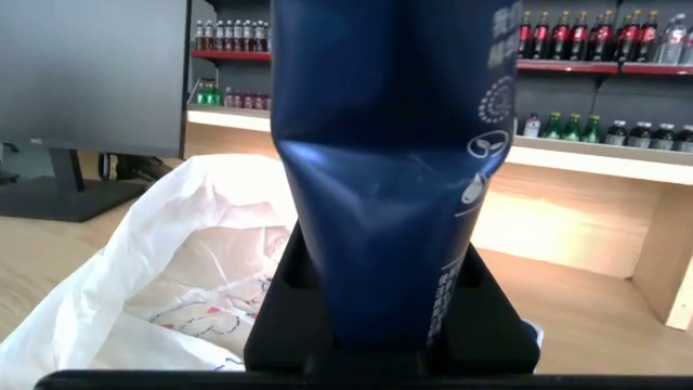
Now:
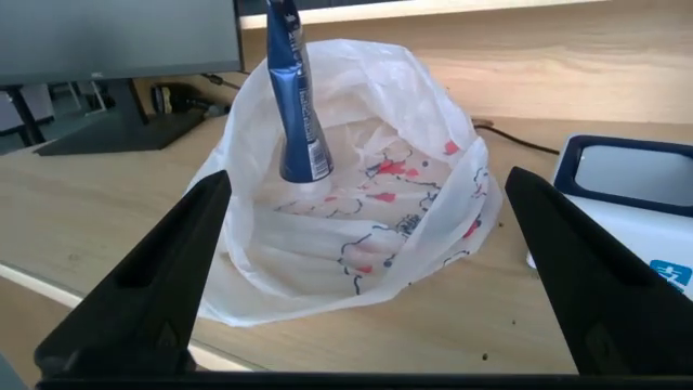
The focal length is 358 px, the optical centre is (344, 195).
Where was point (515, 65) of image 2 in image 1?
hidden
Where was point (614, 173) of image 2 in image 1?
hidden
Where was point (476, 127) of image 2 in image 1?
hidden
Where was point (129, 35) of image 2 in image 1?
[80, 110]
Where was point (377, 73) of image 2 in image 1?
[287, 190]
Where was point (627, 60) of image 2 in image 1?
[524, 205]
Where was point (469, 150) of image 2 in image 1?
hidden
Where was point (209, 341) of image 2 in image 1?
out of view
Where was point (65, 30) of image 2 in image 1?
[17, 97]
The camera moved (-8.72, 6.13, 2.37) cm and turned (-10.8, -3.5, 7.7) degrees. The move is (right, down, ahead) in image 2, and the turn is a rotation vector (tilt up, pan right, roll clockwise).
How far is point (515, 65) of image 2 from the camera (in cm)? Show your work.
Same point in image 1: hidden, so can't triangulate
Depth by eye ≈ 52.3 cm
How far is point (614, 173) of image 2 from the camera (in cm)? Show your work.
Same point in image 1: hidden, so can't triangulate
Depth by eye ≈ 25.5 cm
